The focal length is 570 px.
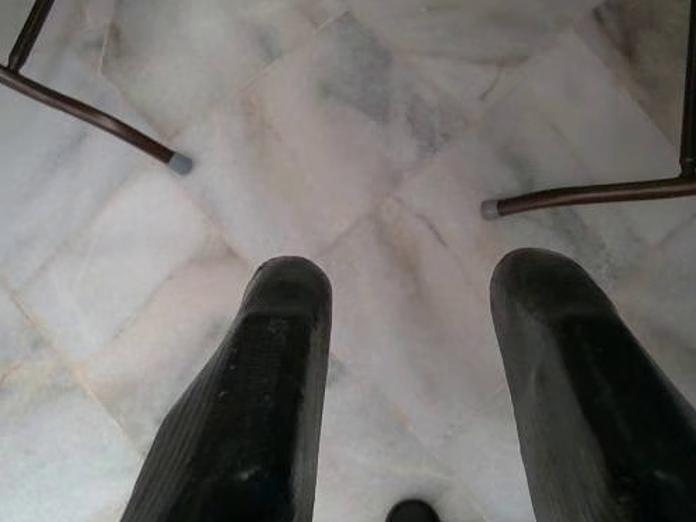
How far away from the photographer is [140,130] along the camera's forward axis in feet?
2.756

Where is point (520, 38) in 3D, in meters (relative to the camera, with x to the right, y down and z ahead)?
(0.261, -0.337, 0.845)

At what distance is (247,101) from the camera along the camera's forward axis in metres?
0.840

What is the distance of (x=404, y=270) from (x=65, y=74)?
0.600m

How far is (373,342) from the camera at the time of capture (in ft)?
2.357

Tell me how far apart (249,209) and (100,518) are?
42.3 centimetres

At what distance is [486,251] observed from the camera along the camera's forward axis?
74.2cm

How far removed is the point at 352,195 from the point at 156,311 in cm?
30.1

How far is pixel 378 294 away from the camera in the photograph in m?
0.736

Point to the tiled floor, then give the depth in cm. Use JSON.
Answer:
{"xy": [343, 130], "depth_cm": 81.3}

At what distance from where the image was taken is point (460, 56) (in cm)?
84.0

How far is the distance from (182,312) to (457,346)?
1.170 feet

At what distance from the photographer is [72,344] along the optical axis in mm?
756

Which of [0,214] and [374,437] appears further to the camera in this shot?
[0,214]

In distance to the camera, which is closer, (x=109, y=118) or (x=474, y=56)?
(x=109, y=118)

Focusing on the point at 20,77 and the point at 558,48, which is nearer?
the point at 20,77

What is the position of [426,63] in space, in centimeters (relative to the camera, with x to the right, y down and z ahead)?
(11.7, -29.4, 84.0)

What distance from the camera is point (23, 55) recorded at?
28.87 inches
